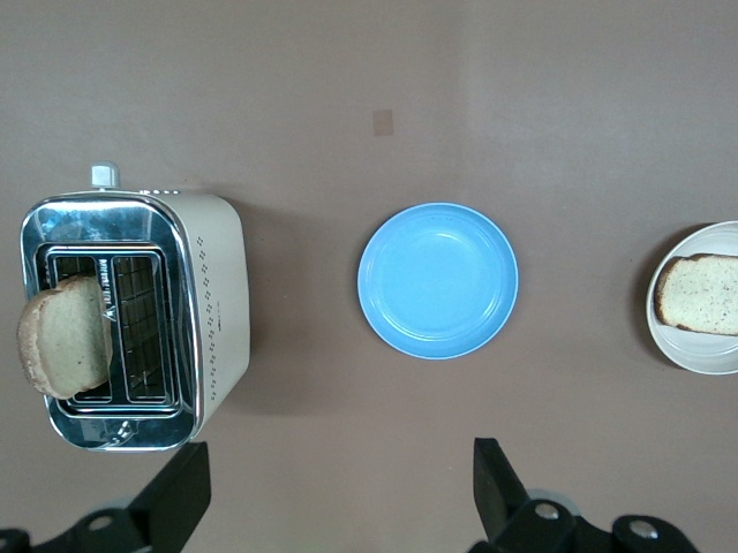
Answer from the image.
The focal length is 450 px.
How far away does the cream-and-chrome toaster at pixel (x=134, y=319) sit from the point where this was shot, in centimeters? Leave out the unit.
42.1
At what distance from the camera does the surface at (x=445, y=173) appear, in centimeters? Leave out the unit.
54.9
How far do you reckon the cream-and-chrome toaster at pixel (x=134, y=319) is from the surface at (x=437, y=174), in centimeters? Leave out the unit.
37.2
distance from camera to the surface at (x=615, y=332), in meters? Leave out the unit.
0.586
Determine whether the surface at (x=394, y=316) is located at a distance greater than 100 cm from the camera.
No
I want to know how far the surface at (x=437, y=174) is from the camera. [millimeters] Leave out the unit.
550
